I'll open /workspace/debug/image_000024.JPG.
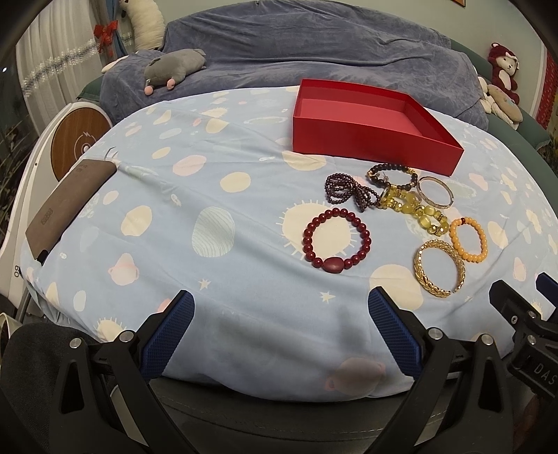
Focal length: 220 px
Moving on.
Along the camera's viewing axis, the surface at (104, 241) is 18.4 cm out.
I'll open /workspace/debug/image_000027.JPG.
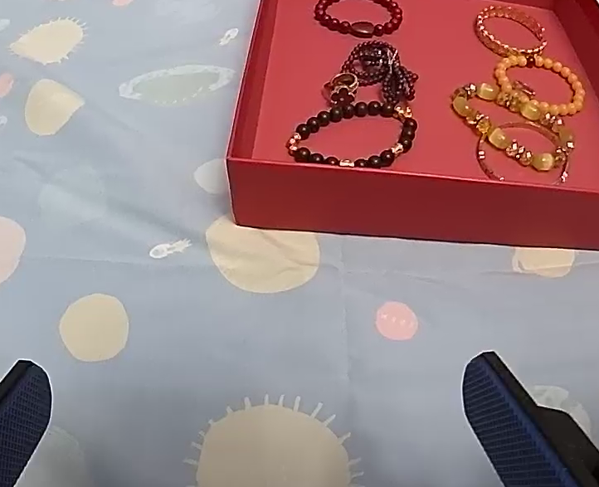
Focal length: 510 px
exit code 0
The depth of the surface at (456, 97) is 29.6 cm.
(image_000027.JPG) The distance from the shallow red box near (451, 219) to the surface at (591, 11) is 22.5 cm.
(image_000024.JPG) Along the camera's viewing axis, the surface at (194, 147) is 28.7 cm out.
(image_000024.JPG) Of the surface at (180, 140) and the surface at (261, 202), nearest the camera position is the surface at (261, 202).
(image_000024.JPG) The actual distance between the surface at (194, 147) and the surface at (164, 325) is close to 27.7 cm.
